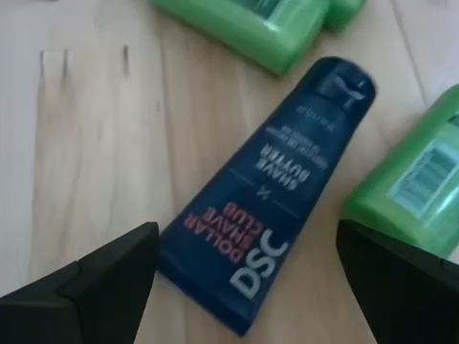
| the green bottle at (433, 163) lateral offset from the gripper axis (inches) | 3 right |
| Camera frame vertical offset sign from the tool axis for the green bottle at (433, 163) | up |
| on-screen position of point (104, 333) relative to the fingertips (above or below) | below |
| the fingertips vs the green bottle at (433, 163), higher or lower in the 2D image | lower |
